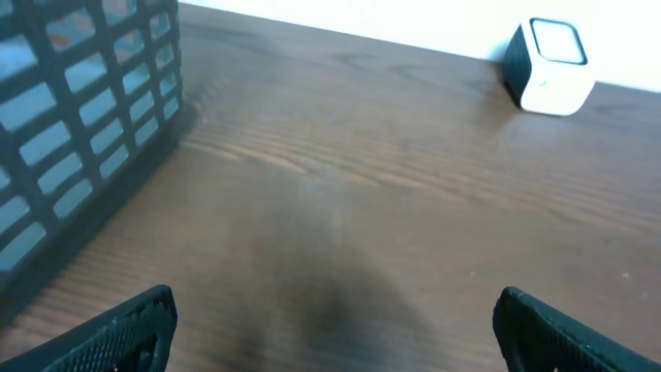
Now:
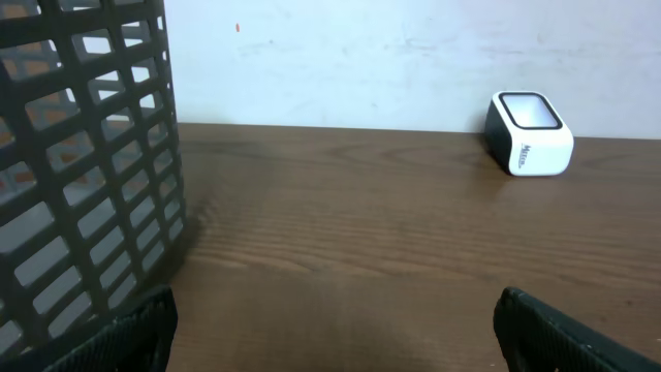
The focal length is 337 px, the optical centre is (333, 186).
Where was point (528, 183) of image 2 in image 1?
[536, 119]
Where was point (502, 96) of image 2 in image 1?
[533, 21]
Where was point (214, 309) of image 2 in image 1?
[207, 195]
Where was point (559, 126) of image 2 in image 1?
[584, 62]
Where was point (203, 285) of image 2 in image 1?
[197, 171]
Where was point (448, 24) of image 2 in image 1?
out of view
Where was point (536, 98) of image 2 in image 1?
[568, 29]
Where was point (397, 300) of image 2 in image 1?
[390, 210]
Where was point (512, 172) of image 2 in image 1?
[523, 105]
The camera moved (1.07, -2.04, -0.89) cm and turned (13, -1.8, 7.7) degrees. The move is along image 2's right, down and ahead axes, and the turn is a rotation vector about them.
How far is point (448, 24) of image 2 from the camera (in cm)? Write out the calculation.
Match in image 1: out of view, so can't triangulate
Depth by eye ≈ 51.9 cm
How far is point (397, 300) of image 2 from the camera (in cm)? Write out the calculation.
Match in image 1: (390, 210)
Lens distortion: small
Without the rotation = (390, 210) rotated by (-13, 1.8, -7.7) degrees = (412, 280)
Shift in y = 280 − 300 = -20 px
Pixels from centre = 280 − 186 = 94 px
Depth = (focal length × move down − pixels from centre × move ahead) / shift = (337 × (-2.04) − 94 × (-0.89)) / (-20) = (-687.48 − (-83.66)) / (-20) = -603.82 / (-20) = 30.2 cm
